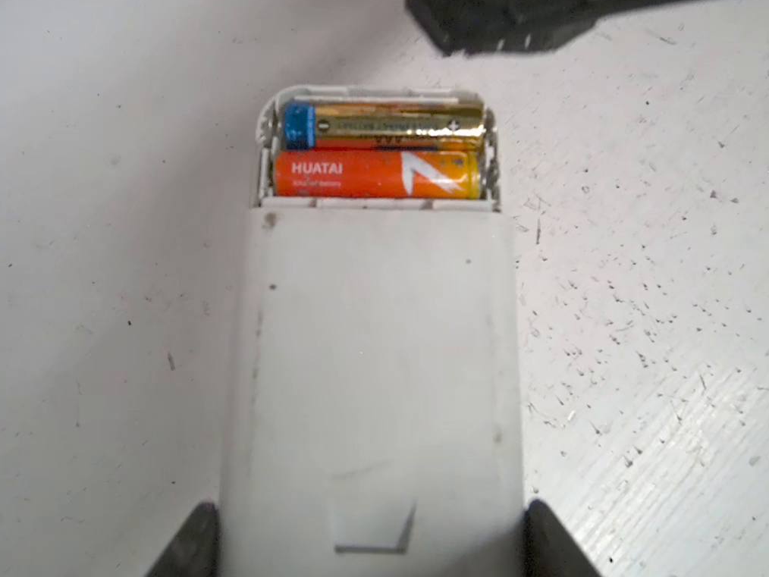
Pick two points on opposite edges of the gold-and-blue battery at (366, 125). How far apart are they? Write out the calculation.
Physical size ~ 4.4 cm
Edges: (281, 125), (487, 125)
Size in the image = 487 - 281 = 206 px
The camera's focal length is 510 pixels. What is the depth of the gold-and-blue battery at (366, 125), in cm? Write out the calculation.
Depth = focal length * physical size / size in the image = 510 * 4.4 / 206 = 10.9 cm
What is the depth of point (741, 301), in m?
0.236
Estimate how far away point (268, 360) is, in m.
0.092
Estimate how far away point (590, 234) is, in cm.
24.8
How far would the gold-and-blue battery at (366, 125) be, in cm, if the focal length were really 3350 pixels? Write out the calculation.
Depth = focal length * physical size / size in the image = 3350 * 4.4 / 206 = 71.6 cm
